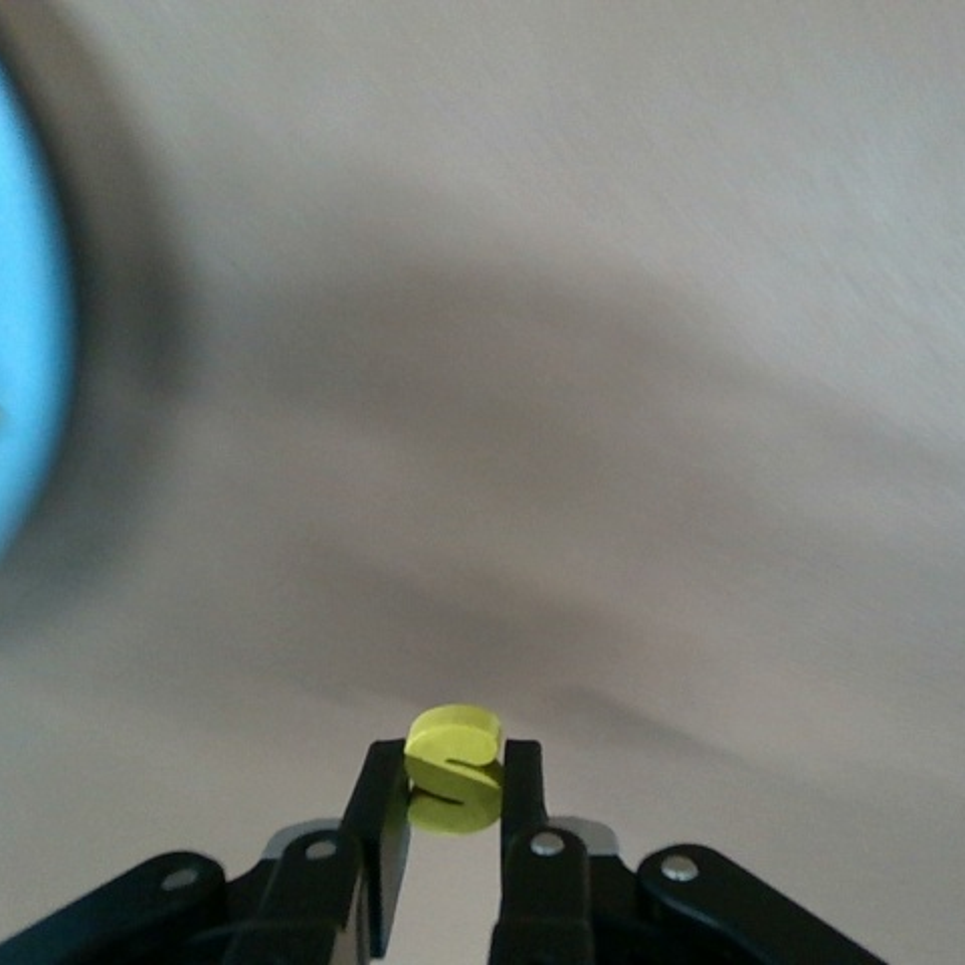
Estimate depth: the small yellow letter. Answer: ~0.15 meters
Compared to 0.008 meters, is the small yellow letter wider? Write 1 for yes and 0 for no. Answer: 1
